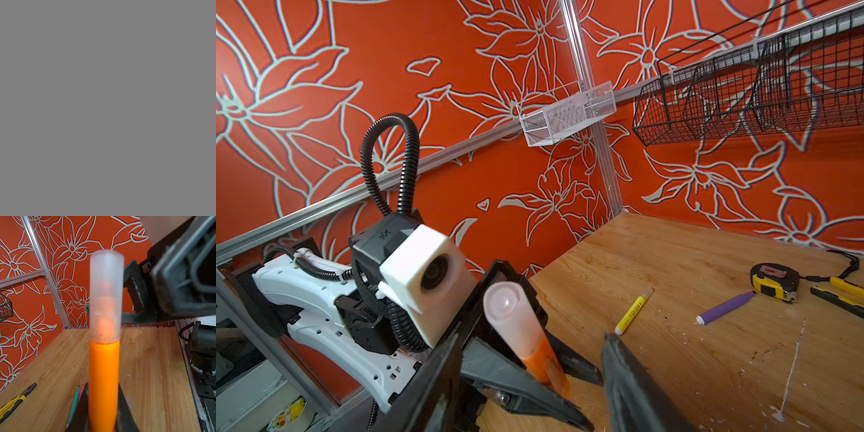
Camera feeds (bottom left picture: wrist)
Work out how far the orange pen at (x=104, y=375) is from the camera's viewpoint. approx. 56 mm
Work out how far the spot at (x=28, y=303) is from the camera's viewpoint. approx. 663 mm
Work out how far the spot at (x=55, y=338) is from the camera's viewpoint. approx. 786 mm
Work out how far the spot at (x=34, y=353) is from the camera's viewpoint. approx. 695 mm
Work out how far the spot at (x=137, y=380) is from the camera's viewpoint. approx. 424 mm
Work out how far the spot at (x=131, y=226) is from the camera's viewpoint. approx. 534 mm
